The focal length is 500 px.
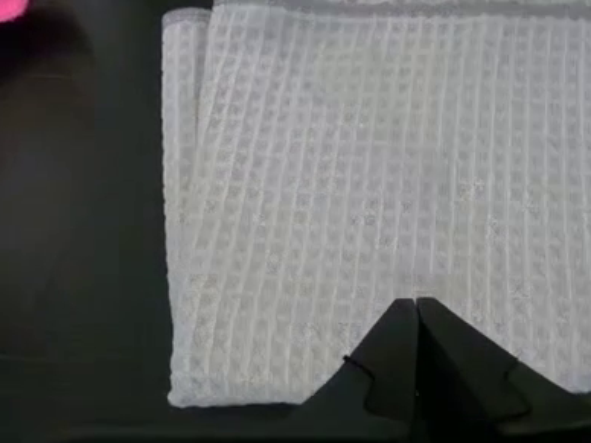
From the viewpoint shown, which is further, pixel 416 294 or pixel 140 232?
pixel 140 232

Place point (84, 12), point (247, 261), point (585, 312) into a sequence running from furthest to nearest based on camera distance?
1. point (84, 12)
2. point (247, 261)
3. point (585, 312)

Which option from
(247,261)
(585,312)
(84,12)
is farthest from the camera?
(84,12)

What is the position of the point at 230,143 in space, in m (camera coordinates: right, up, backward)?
(-0.027, 0.033, -0.218)

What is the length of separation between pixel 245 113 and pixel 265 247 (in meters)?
0.06

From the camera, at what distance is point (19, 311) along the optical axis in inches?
8.52

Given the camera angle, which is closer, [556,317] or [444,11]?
[556,317]

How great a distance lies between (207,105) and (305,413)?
188 millimetres

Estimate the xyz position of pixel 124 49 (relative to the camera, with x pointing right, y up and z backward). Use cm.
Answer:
(-8.1, 8.3, -25.3)

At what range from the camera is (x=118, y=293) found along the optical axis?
8.18 inches

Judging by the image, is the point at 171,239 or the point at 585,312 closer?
the point at 585,312

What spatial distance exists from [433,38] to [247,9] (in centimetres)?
9.0

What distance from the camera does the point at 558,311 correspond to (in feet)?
0.53

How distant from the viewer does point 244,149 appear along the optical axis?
0.707 feet

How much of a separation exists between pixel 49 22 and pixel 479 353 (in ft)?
0.91

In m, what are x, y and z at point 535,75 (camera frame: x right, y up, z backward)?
(0.099, 0.061, -0.194)

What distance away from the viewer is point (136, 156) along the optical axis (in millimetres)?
229

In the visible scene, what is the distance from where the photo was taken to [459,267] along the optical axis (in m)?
0.17

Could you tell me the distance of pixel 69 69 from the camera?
25.7 centimetres

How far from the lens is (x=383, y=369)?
0.07 meters

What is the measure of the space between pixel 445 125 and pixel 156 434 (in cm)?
18.3

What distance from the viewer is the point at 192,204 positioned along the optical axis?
212 millimetres

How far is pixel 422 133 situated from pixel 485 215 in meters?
0.04
